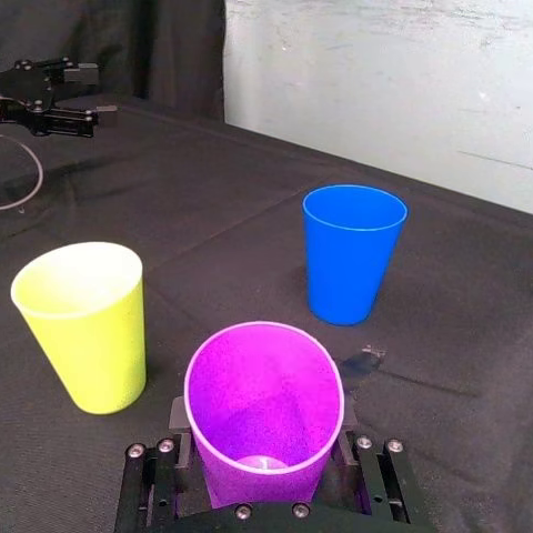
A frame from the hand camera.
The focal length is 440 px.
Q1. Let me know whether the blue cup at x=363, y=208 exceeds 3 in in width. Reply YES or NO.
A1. NO.

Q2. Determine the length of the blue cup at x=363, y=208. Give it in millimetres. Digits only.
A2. 95

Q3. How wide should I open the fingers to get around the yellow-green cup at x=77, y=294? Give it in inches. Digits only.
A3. 2.1

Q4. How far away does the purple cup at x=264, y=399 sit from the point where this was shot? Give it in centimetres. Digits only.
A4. 18.7

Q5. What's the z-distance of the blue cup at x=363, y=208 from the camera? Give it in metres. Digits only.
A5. 0.304

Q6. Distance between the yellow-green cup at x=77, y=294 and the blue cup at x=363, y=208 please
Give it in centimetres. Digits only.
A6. 19.6

